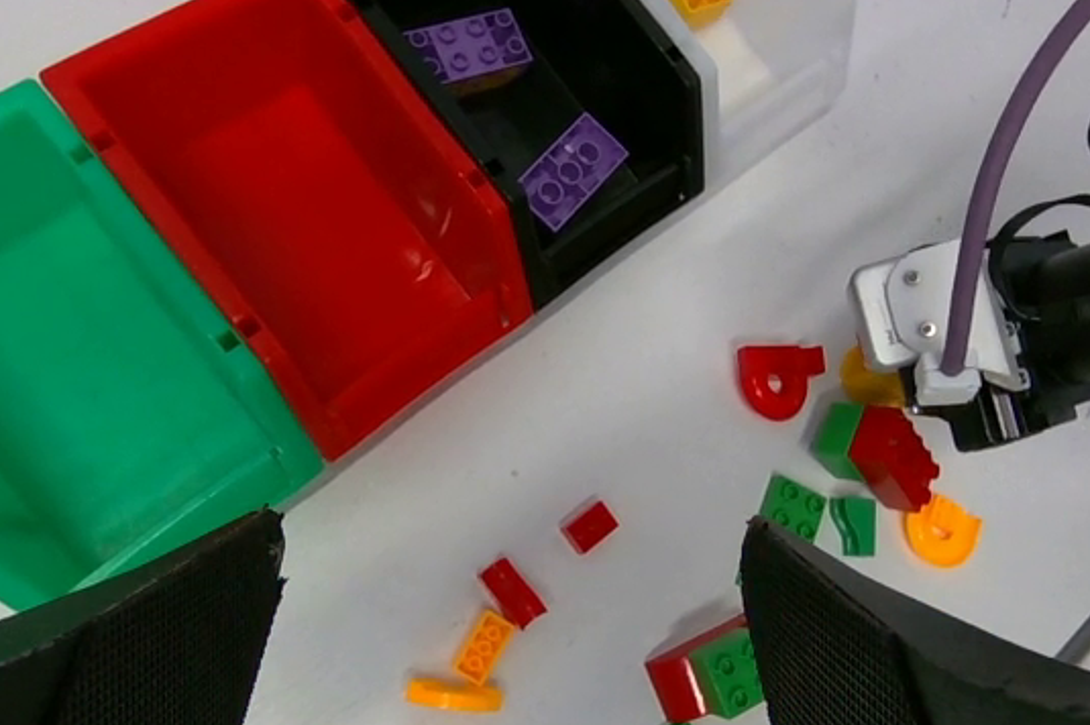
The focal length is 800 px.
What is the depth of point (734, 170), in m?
0.431
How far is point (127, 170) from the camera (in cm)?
29.7
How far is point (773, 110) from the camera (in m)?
0.429
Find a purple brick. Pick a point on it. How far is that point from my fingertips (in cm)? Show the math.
Where the fingertips would meet: pixel (507, 529), depth ≈ 14.9 cm
Purple brick: pixel (575, 165), depth ≈ 40.9 cm
Ahead = object depth − fingertip depth = 40.9 − 14.9 = 26.0 cm
Right of the fingertips ≈ 2.5 cm
Down from the fingertips ≈ -15.6 cm
Total distance = √(ahead² + right² + down²) = √(26.0² + 2.5² + (-15.6)²) = 30.4 cm
